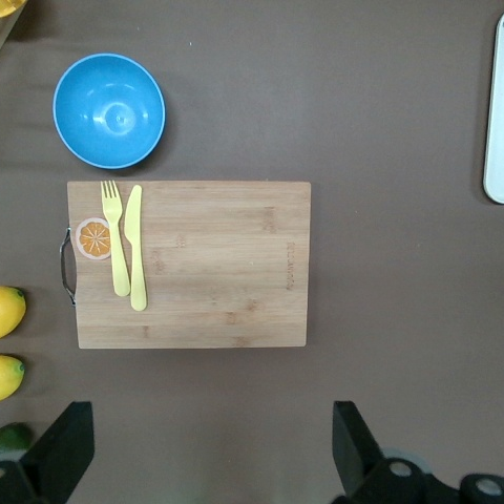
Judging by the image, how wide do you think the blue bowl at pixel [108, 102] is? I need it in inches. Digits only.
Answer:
5.2
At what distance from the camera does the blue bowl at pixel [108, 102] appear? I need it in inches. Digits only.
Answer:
20.6
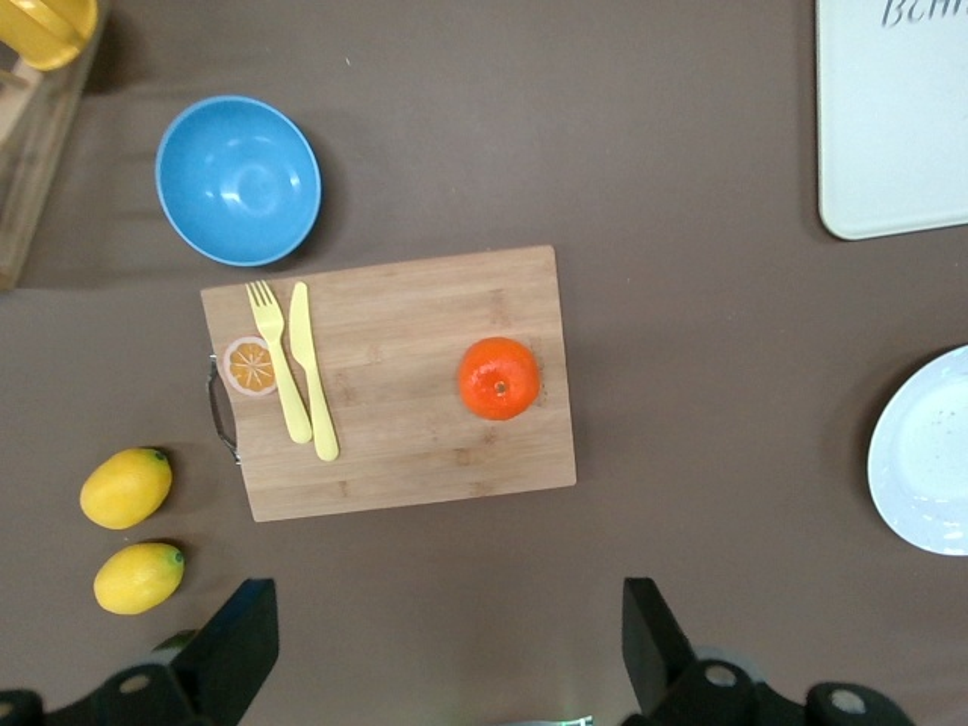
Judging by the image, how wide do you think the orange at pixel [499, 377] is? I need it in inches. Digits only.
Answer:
2.8
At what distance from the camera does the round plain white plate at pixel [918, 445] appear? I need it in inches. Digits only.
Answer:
23.2
